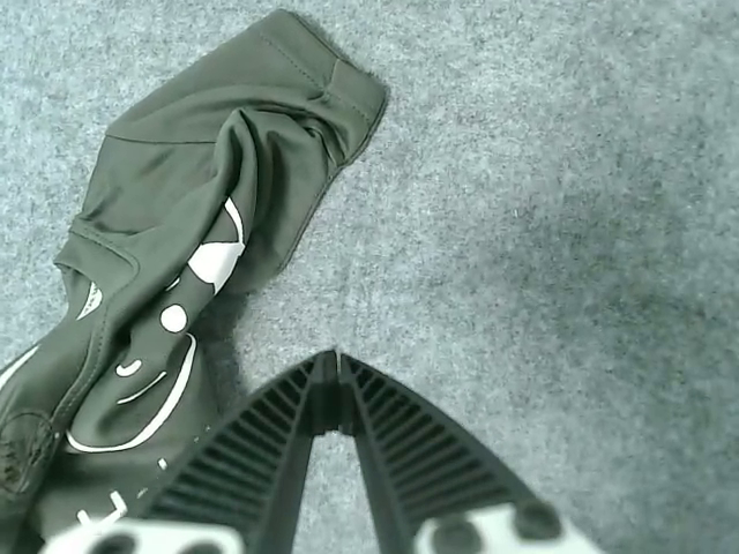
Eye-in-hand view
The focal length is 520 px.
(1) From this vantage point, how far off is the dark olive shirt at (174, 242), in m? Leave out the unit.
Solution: 0.215
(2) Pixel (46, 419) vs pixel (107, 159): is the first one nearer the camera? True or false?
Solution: true
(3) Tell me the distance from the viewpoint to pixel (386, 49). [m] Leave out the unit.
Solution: 0.255
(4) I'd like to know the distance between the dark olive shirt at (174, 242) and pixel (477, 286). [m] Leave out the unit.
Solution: 0.134
